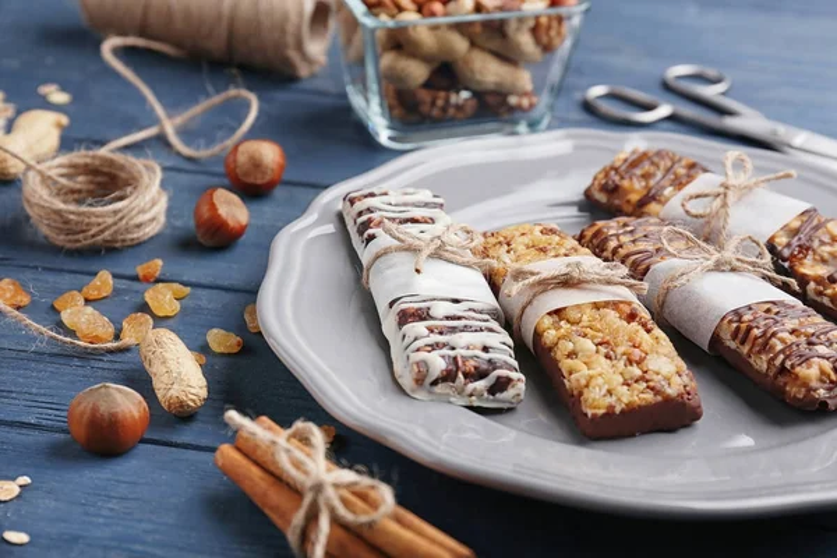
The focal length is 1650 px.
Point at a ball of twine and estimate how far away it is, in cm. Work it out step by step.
Location: (95, 200)
Opposite edges: (23, 197), (168, 202)
Size in pixels = sqrt((168 - 23)^2 + (202 - 197)^2) = 145 px
Physical size ≈ 4.2 cm
Depth = focal length * physical size / size in pixels = 1650 * 4.2 / 145 = 47.8 cm
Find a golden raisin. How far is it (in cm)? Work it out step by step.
Location: (88, 324)
Opposite edges: (63, 311), (112, 336)
Size in pixels = sqrt((112 - 63)^2 + (336 - 311)^2) = 55 px
Physical size ≈ 1.5 cm
Depth = focal length * physical size / size in pixels = 1650 * 1.5 / 55 = 45.0 cm
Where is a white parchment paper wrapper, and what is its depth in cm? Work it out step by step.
Location: (741, 212)
Opposite edges: (666, 204), (808, 208)
Size in pixels = sqrt((808 - 666)^2 + (208 - 204)^2) = 142 px
Physical size ≈ 4.0 cm
Depth = focal length * physical size / size in pixels = 1650 * 4.0 / 142 = 46.5 cm
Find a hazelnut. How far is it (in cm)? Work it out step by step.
Location: (108, 419)
Opposite edges: (67, 421), (148, 416)
Size in pixels = sqrt((148 - 67)^2 + (421 - 416)^2) = 81 px
Physical size ≈ 1.9 cm
Depth = focal length * physical size / size in pixels = 1650 * 1.9 / 81 = 38.7 cm
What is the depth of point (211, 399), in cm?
41.7
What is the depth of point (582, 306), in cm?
41.7
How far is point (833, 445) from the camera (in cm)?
39.3
